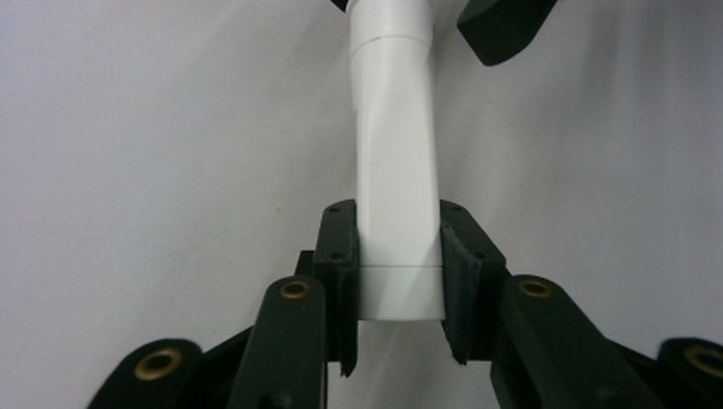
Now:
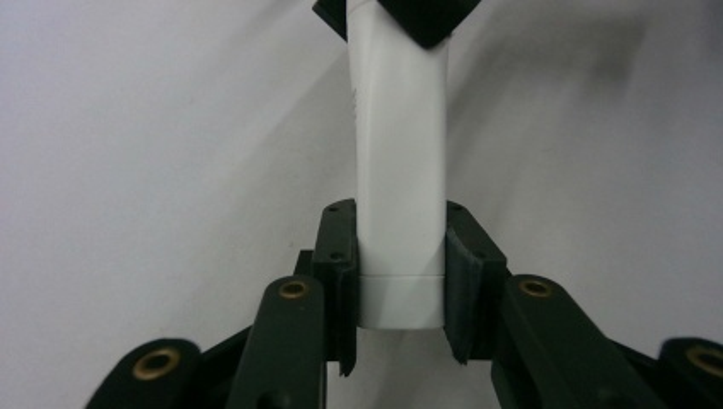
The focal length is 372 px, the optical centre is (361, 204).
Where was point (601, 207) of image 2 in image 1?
[541, 143]
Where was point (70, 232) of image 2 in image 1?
[65, 226]
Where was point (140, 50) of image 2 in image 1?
[95, 45]
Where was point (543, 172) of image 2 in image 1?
[492, 120]
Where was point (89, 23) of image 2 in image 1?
[32, 20]
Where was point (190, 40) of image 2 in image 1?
[145, 30]
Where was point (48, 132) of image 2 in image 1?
[17, 135]
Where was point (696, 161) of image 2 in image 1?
[614, 96]
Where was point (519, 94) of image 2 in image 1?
[465, 54]
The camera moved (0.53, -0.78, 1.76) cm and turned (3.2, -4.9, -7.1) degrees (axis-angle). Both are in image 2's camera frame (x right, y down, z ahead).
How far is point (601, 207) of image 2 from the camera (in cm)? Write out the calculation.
Match in image 1: (541, 143)
Lens distortion: small
With the camera's turn undone = (541, 143) rotated by (-3.2, 4.9, 7.1) degrees = (586, 187)
Disparity in y = 187 − 207 = -20 px
Pixels from centre = 187 − 204 = -17 px
Depth = (focal length × move down − pixels from centre × move ahead) / disparity = (372 × (-0.78) − (-17) × 1.76) / (-20) = (-290.16 − (-29.92)) / (-20) = -260.24 / (-20) = 13.0 cm
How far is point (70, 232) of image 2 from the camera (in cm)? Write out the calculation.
Match in image 1: (65, 226)
Lens distortion: small
With the camera's turn undone = (65, 226) rotated by (-3.2, 4.9, 7.1) degrees = (112, 212)
Disparity in x = 112 − 70 = 42 px
Pixels from centre = 112 − 361 = -249 px
Depth = (focal length × move right − pixels from centre × move ahead) / disparity = (372 × 0.53 − (-249) × 1.76) / 42 = (197.16 − (-438.24)) / 42 = 635.4 / 42 = 15.1 cm
